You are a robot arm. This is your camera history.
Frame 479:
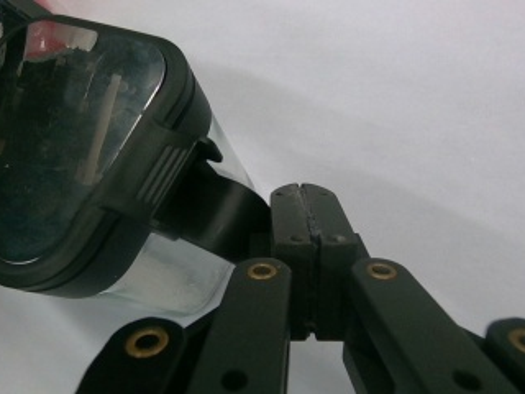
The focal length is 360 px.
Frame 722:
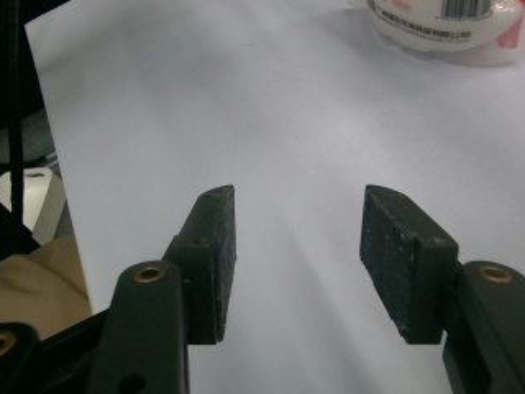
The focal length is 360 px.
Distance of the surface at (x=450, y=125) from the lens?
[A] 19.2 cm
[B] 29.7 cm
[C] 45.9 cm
A
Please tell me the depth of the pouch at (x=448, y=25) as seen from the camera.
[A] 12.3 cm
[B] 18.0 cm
B
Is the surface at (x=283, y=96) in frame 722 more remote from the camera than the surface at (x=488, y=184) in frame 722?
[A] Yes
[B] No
A
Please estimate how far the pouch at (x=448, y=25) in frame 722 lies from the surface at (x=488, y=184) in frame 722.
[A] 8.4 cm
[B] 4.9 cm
A
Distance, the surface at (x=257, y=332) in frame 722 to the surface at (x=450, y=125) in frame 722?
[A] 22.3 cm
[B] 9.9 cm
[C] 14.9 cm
C
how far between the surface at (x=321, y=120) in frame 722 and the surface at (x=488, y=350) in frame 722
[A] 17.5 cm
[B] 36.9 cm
A
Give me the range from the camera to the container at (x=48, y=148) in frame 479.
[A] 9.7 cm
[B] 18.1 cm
A
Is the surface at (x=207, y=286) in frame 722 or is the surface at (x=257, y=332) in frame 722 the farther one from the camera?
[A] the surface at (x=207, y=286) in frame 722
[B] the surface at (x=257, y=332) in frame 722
B
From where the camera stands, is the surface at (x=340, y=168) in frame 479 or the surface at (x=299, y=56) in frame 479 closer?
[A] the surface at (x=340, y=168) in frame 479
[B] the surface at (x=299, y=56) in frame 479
A
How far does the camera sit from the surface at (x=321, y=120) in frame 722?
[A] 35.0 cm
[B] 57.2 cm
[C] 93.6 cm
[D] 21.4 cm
D
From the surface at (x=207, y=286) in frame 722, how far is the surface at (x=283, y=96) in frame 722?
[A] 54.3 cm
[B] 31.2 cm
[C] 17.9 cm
C
